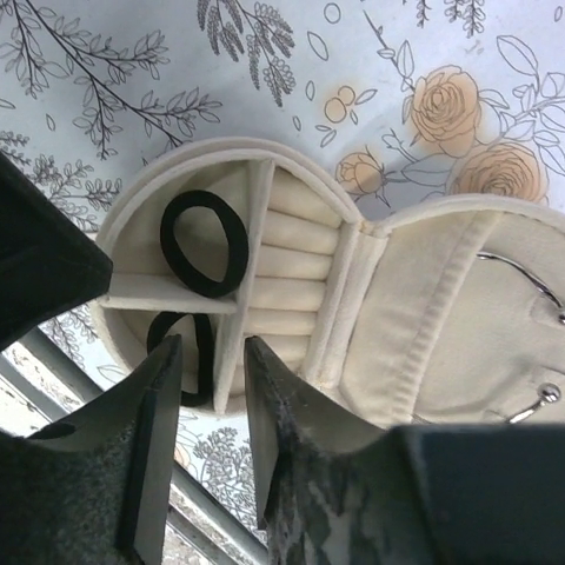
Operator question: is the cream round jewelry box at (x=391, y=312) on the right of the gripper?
yes
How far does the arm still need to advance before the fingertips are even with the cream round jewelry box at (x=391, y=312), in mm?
Estimated 16 millimeters.
